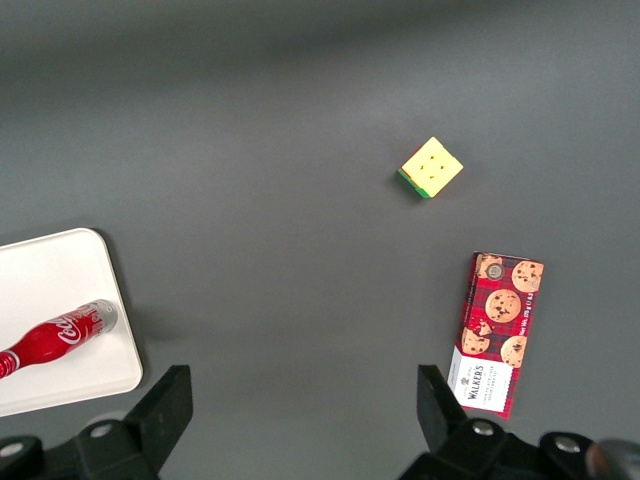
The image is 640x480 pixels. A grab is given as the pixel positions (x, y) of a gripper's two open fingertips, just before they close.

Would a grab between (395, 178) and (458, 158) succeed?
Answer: Yes

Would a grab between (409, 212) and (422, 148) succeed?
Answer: No

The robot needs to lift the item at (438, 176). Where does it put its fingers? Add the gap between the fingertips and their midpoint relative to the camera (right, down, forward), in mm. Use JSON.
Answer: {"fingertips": [[407, 149], [446, 189]], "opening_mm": 76, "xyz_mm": [138, -96, 523]}

